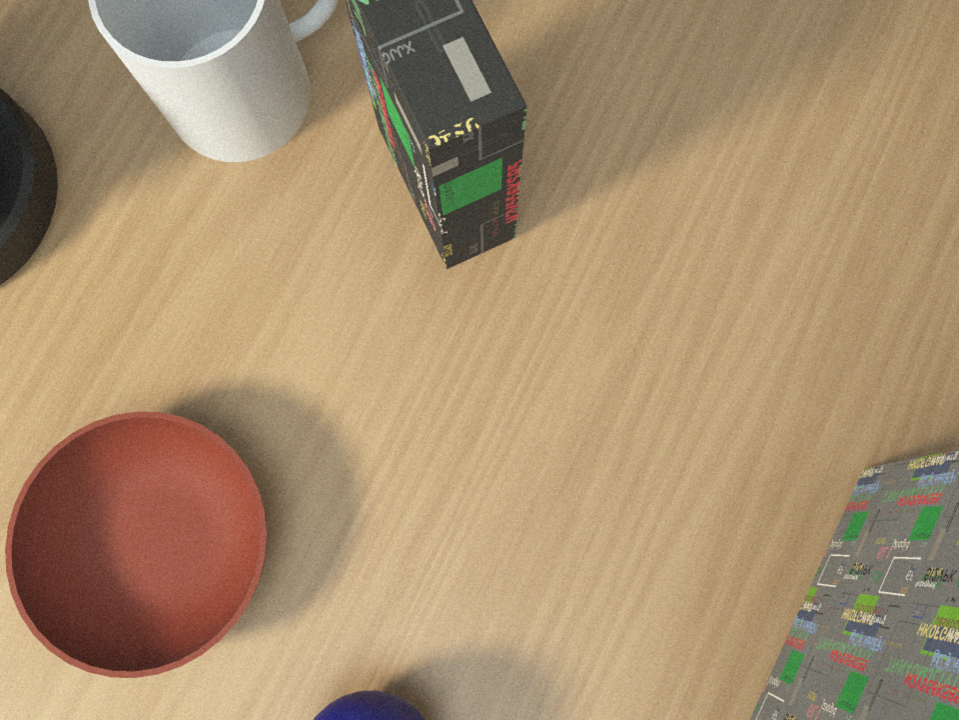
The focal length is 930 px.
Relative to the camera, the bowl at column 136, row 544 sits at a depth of 19.0 inches.
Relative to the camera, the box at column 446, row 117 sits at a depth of 14.0 inches.
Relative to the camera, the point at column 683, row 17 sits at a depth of 21.3 inches.
